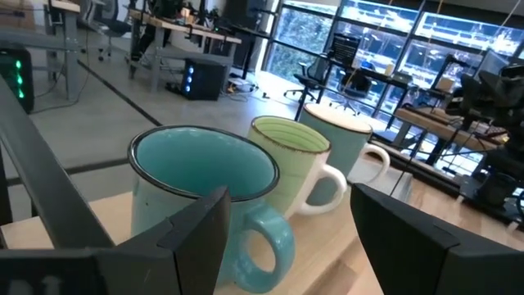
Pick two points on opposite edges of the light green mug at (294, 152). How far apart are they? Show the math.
Physical span: about 11.4 cm
Edge pixels: (285, 118), (312, 214)
Span in pixels = sqrt((312 - 285)^2 + (214 - 118)^2) = 100 px
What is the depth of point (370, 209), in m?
0.09
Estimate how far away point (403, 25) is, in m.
4.00
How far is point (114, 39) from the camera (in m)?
4.51
